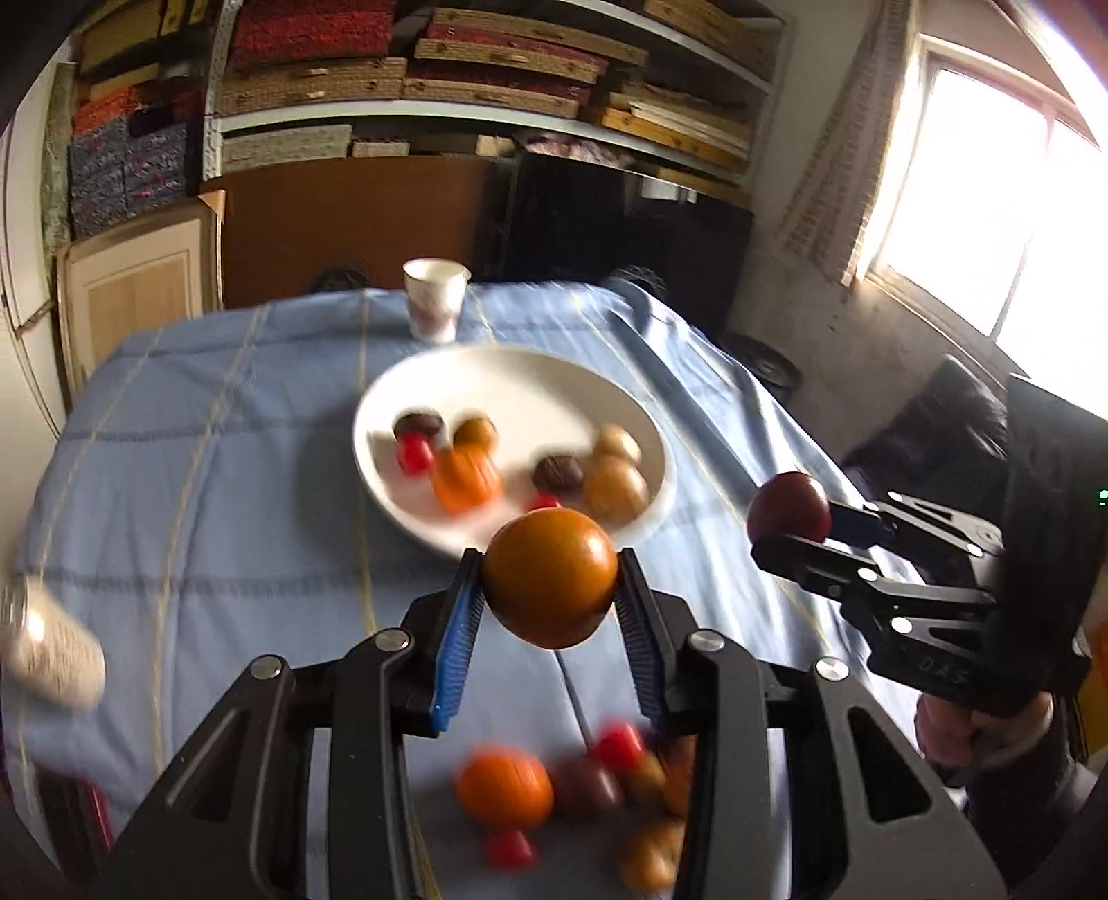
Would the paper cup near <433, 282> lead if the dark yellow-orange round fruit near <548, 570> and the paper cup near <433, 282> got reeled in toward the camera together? no
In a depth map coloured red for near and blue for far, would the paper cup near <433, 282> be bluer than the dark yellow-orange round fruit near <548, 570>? yes
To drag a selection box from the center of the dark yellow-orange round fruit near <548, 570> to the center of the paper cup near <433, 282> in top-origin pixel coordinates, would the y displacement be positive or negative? negative
